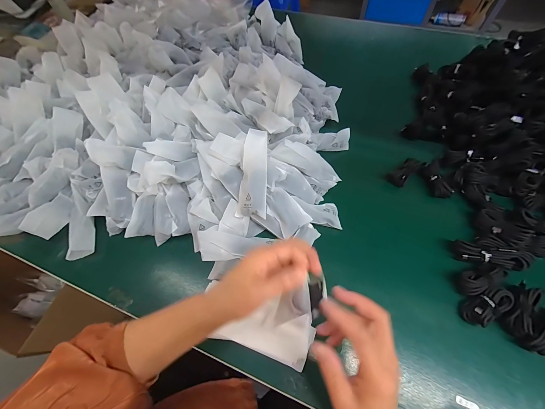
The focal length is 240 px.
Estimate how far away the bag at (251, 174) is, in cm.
41.6
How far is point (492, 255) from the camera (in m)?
0.37
